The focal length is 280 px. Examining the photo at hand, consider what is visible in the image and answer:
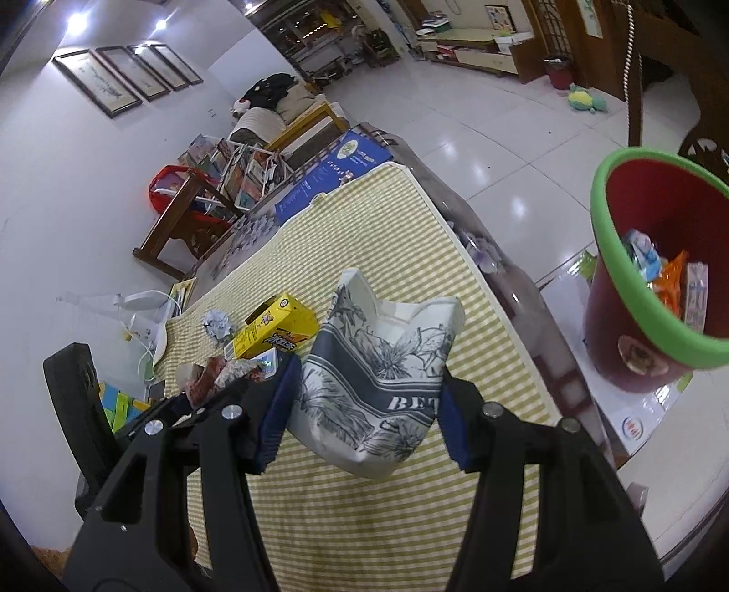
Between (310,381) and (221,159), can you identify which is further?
(221,159)

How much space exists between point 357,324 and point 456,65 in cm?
345.3

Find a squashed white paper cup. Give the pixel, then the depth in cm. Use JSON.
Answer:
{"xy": [378, 378], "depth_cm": 10.8}

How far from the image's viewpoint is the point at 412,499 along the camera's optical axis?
19.2 centimetres

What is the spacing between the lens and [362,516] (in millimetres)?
202

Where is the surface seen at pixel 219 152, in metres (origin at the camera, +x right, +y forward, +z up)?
(-0.879, 1.427, 0.816)

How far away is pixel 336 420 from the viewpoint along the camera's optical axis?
9.2 cm

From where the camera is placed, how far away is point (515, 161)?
4.153 ft

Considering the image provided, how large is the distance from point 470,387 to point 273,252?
0.488m

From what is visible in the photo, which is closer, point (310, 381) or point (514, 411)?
point (310, 381)

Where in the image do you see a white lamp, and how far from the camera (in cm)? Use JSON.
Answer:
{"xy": [141, 301], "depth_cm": 60.3}

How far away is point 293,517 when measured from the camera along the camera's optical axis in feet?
0.756

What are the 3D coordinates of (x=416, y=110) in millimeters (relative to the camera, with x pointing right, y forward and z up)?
(482, 2130, 1559)

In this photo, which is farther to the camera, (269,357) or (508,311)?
(269,357)

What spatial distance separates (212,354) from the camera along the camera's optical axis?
476 millimetres

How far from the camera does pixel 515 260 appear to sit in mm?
1026

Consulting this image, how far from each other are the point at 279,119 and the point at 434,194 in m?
3.033

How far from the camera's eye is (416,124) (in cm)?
200.1

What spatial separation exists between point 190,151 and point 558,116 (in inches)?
89.62
